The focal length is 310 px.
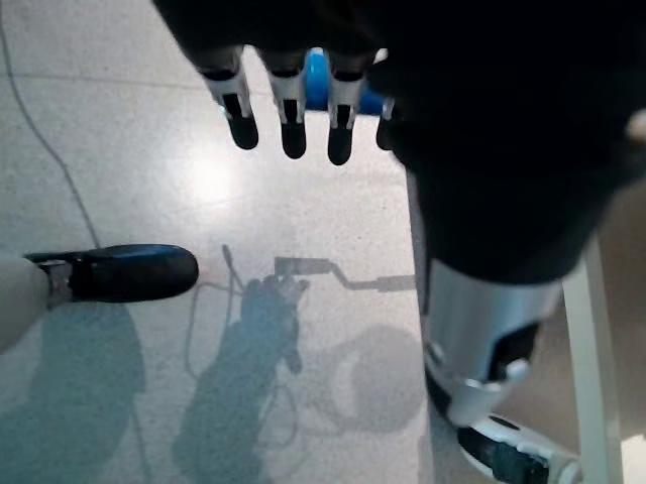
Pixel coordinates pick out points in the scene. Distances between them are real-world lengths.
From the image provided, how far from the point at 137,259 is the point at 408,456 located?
0.46m

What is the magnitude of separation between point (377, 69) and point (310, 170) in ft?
1.39

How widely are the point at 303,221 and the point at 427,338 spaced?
390 mm

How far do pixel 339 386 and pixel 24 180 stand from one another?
471 mm

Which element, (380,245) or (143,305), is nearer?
(143,305)

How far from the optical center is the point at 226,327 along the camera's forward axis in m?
0.42

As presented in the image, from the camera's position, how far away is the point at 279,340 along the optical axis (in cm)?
43.3

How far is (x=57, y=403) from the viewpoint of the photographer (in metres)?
0.35

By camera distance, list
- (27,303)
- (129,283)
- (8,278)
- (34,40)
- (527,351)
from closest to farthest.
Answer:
(527,351)
(8,278)
(27,303)
(129,283)
(34,40)

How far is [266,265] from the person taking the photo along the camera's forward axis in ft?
1.44

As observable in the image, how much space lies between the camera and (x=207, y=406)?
1.311 feet

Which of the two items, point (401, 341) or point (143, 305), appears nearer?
point (143, 305)

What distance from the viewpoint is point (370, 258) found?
487 millimetres

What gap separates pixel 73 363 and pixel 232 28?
0.43 metres

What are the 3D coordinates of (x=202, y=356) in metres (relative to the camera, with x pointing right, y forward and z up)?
(-0.163, 0.404, -0.125)

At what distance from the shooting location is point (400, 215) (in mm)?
511

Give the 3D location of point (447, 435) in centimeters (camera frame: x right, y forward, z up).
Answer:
(18.3, 49.1, -27.5)

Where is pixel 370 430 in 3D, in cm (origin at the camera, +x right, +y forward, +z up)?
(6.0, 45.7, -24.8)

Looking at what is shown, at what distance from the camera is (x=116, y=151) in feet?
1.32

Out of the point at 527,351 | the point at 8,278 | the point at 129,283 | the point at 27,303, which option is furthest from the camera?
the point at 129,283

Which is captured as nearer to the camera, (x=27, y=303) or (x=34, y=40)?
(x=27, y=303)

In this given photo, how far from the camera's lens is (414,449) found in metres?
0.47

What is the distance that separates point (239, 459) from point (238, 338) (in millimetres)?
152
